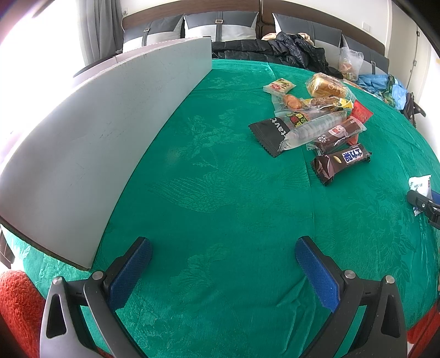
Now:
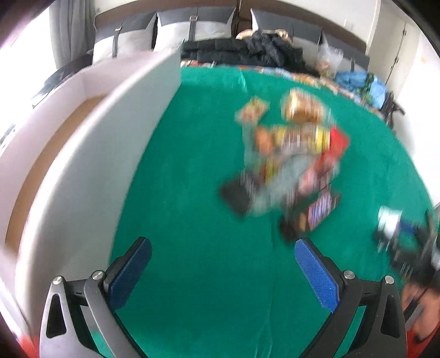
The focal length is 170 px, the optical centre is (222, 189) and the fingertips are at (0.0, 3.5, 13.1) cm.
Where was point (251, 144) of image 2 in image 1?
[280, 104]
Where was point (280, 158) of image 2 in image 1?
[309, 113]
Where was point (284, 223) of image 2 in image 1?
[318, 162]
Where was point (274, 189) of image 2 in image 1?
[306, 130]
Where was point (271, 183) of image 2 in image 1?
[302, 127]
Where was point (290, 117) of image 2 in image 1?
[315, 90]
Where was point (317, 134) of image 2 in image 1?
[341, 101]
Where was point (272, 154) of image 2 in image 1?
[301, 110]
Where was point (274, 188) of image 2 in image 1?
[306, 130]
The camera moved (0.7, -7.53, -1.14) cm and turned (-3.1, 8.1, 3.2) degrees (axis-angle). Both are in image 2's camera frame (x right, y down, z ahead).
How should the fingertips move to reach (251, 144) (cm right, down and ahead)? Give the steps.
Same point in image 1: (280, 104)
Lens distortion: too large to triangulate
Depth by eye ≈ 23.2 cm
Right of the camera ≈ 4.1 cm
Down from the camera ≈ -6.4 cm
Offset = (right, down, depth) − fingertips = (4.1, -6.4, 23.2) − (0.0, 3.5, 13.1) = (4.1, -9.9, 10.1) cm
If I closed now, would that point be between the fingertips? no
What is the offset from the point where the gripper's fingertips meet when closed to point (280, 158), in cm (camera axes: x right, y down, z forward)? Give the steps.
Same point in image 1: (309, 113)
Lens distortion: too large to triangulate
Depth by eye ≈ 20.1 cm
Right of the camera ≈ 7.3 cm
Down from the camera ≈ -3.8 cm
Offset = (right, down, depth) − fingertips = (7.3, -3.8, 20.1) − (0.0, 3.5, 13.1) = (7.3, -7.3, 7.0) cm
If I closed now, would that point be between the fingertips? no
